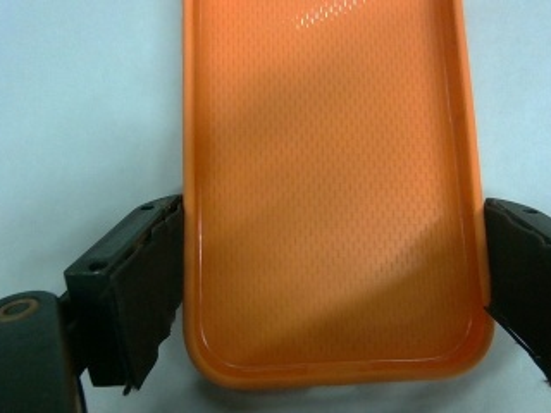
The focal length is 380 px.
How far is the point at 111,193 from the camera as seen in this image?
113mm

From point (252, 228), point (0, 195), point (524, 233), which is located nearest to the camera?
point (524, 233)

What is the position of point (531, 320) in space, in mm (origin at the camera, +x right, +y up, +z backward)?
(49, -22, -69)

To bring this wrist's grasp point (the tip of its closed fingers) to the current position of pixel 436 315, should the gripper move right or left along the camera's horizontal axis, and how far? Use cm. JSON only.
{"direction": "right", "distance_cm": 2.2}

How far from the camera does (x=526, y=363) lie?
0.094 meters

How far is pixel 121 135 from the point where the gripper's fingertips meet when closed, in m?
0.069

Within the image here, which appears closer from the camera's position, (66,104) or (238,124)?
(238,124)

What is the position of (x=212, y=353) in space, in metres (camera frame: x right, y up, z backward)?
(-0.015, -0.035, -0.090)

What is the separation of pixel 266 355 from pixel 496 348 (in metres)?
0.060

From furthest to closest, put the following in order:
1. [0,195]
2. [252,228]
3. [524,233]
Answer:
[0,195]
[252,228]
[524,233]

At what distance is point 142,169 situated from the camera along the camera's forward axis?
0.371ft

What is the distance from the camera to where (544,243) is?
67mm

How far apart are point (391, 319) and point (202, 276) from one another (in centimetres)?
4.7

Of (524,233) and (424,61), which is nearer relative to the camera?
(524,233)

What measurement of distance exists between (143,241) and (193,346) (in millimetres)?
29

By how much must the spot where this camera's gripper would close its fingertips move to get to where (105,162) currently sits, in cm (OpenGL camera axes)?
(-6.7, 2.1, -0.2)

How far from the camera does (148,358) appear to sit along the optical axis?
0.075 metres

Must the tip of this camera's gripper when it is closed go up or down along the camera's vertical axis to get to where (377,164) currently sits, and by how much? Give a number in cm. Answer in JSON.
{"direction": "up", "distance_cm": 1.8}

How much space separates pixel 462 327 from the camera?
3.38 inches

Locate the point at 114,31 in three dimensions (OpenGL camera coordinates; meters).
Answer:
(-0.051, 0.056, -0.122)

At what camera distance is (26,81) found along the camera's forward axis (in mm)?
122

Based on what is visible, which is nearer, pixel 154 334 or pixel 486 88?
pixel 154 334

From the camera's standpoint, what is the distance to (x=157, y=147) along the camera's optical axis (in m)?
0.114

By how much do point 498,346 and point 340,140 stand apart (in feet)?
0.221

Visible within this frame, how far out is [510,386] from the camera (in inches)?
3.68

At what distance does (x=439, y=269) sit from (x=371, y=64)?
56 mm

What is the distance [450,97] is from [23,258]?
126 millimetres
